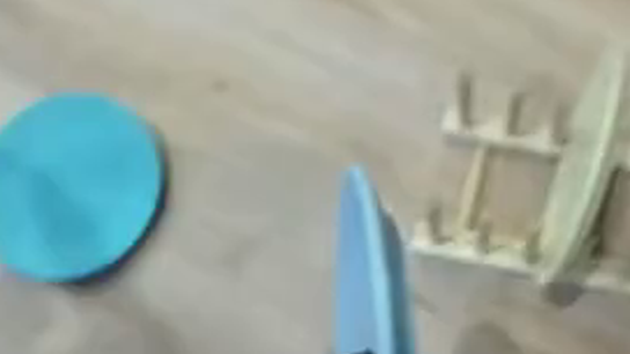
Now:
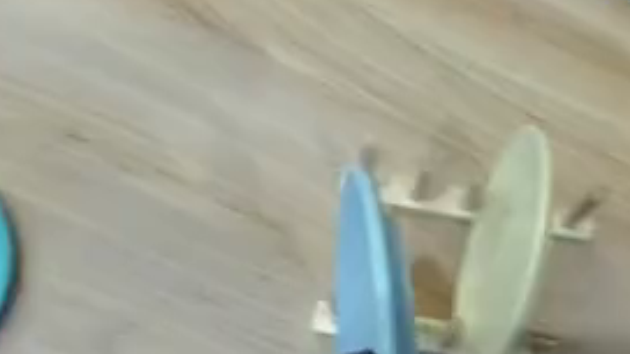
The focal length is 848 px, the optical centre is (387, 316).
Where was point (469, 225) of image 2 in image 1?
[555, 159]
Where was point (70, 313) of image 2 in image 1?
[205, 232]
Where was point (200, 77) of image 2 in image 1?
[326, 37]
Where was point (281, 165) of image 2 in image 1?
[391, 110]
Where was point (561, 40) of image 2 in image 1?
out of view
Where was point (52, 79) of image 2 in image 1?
[203, 39]
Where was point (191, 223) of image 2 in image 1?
[311, 158]
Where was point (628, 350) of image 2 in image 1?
out of view
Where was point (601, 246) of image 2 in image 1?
out of view
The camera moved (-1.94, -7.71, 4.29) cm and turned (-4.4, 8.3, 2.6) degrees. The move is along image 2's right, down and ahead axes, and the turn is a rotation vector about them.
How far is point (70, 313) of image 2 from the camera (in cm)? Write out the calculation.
Same point in image 1: (205, 232)
Lens distortion: small
Without the rotation = (205, 232) rotated by (4.4, -8.3, -2.6) degrees = (63, 172)
Parallax in y = 172 - 313 = -141 px
Pixels from centre = 172 - 316 = -144 px
Depth = (focal length * move down - pixels from centre * move ahead) / parallax = (848 * (-7.71) - (-144) * 4.29) / (-141) = (-6538.08 - (-617.76)) / (-141) = -5920.32 / (-141) = 42.0 cm
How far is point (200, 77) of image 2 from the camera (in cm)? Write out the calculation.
Same point in image 1: (326, 37)
Lens distortion: small
Without the rotation = (326, 37) rotated by (4.4, -8.3, -2.6) degrees = (182, -39)
Parallax in y = -39 - 77 = -116 px
Pixels from centre = -39 - 316 = -355 px
Depth = (focal length * move down - pixels from centre * move ahead) / parallax = (848 * (-7.71) - (-355) * 4.29) / (-116) = (-6538.08 - (-1522.95)) / (-116) = -5015.13 / (-116) = 43.2 cm
